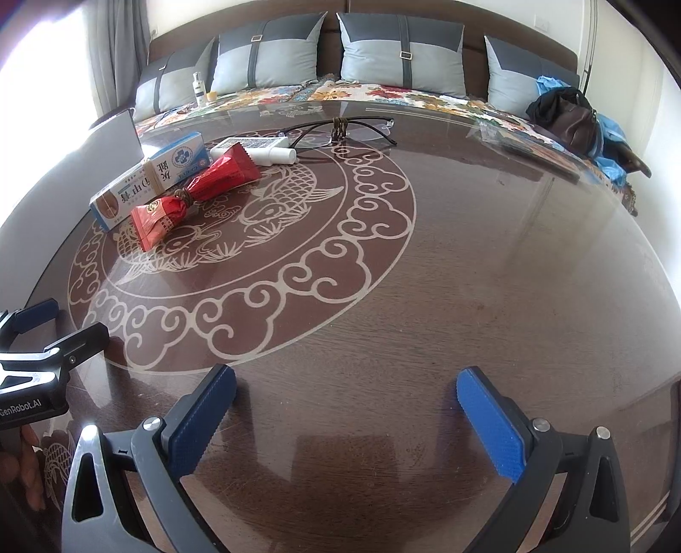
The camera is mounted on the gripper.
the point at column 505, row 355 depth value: 11.8 cm.
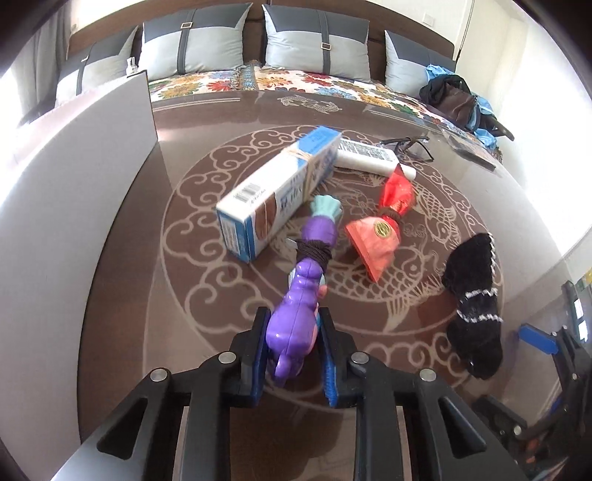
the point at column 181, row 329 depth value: 11.9 cm.
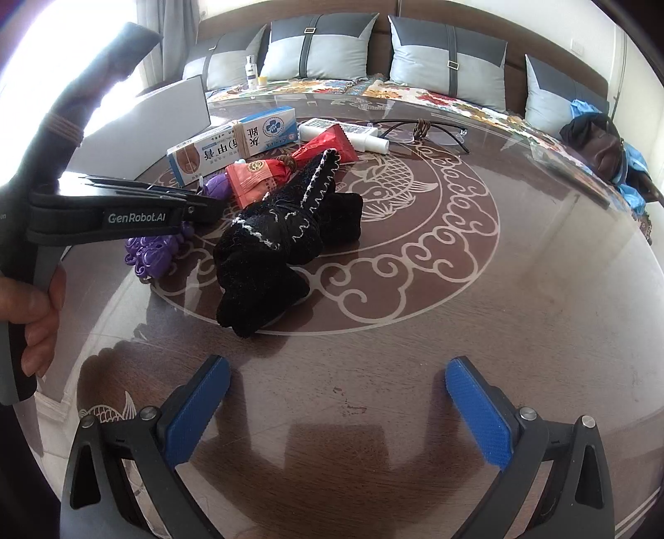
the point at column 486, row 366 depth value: 11.2 cm.
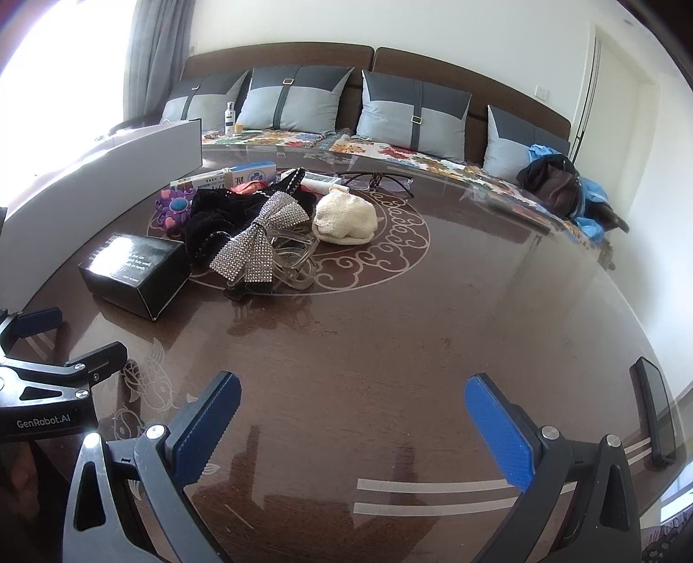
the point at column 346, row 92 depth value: 111.4 cm.
